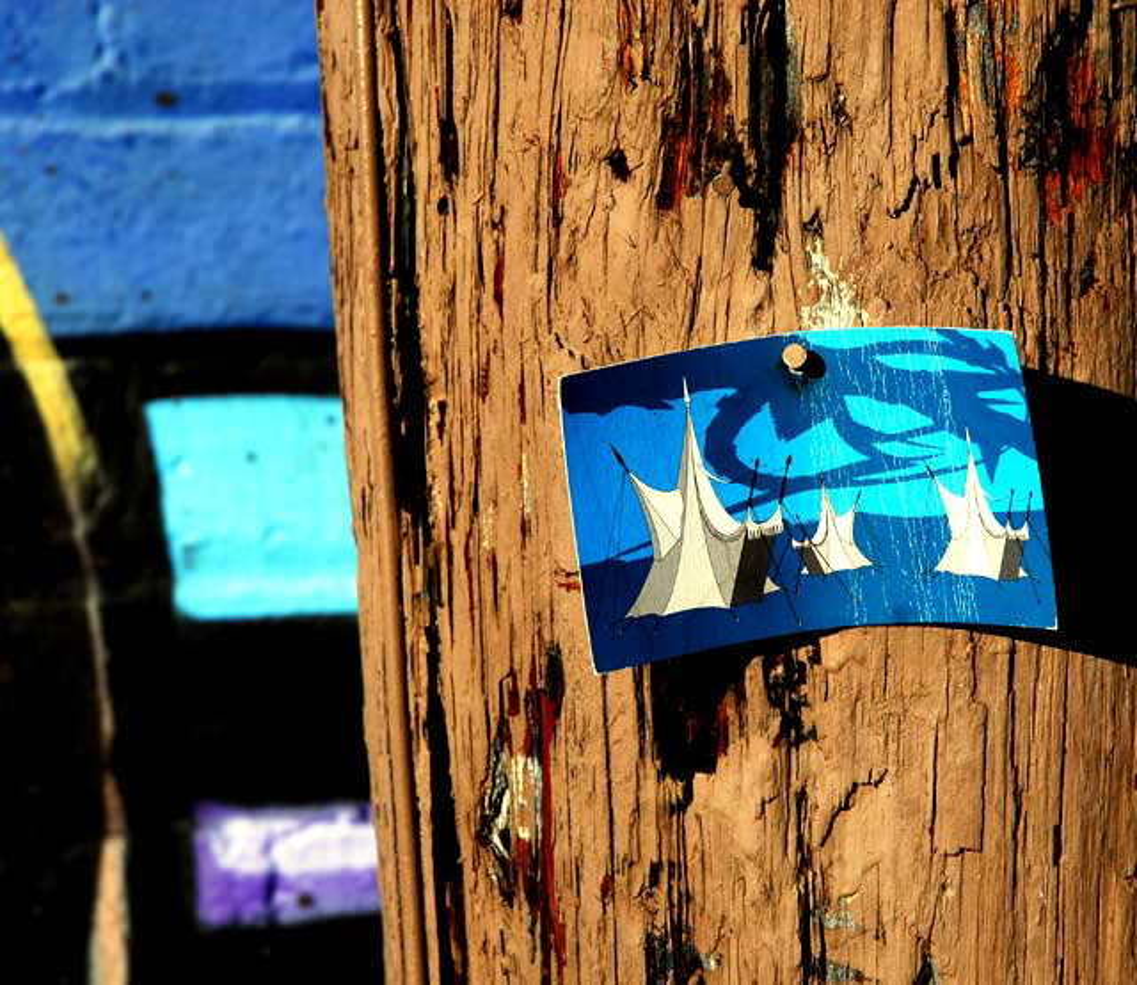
Question: what is distance between point (965,450) and the blue art card at (803,489)
[centimetres]
Answer: About 3.1cm

Question: What's the straight distance from point (889,573) over to point (857,495)? [centimetres]
Answer: About 1.6cm

Question: In this picture, how far from the camera is the blue art card at (803,489)? [centimetres]
Answer: About 31.0cm

Question: From where this photo was taken, how far away is point (478,436)? [centimetres]
Answer: About 32.2cm

Question: What's the depth to point (889,573)? [centimetres]
Answer: About 31.1cm

